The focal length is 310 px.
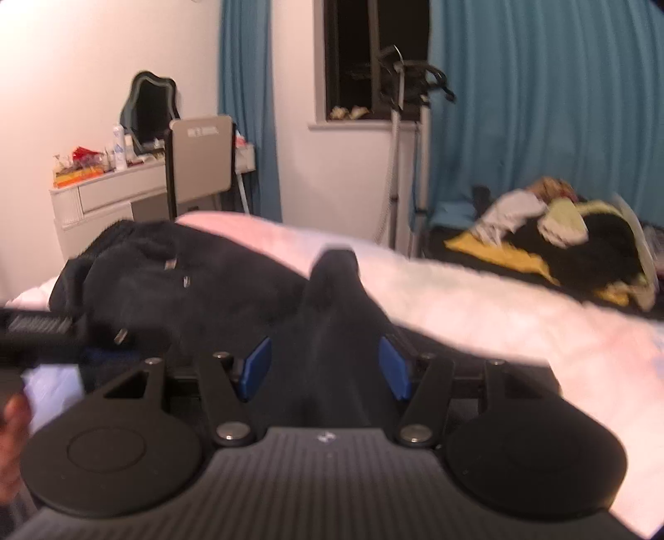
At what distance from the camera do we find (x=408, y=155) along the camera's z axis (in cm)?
130.0

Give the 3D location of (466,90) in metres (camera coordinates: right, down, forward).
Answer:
(0.604, -0.780, 1.088)

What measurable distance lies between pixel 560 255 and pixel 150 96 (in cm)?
206.3

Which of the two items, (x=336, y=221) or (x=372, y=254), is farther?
(x=336, y=221)

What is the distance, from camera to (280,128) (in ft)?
5.876

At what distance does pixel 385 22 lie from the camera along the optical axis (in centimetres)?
126.1

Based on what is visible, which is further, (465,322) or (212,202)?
(212,202)

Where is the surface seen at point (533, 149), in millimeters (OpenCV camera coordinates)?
(889, -520, 1045)

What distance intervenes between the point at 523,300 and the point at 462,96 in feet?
3.721

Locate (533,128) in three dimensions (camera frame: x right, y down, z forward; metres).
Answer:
(0.878, -0.602, 1.010)

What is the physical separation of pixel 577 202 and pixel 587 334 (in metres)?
0.950

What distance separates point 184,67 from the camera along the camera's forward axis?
1508 millimetres

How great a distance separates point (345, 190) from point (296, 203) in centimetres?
36.5

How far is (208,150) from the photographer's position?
1.178 m

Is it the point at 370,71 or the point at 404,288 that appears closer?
the point at 404,288

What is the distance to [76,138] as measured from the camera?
109.3 cm

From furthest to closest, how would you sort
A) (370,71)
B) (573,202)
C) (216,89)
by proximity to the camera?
(216,89) > (370,71) > (573,202)

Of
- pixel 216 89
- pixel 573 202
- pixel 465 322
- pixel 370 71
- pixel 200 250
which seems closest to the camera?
pixel 465 322

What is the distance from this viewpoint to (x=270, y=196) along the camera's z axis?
1.954 m

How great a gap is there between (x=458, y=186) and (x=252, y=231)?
1075 millimetres

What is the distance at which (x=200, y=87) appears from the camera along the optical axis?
5.465ft

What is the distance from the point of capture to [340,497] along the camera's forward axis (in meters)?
0.043

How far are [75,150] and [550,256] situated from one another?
6.730ft
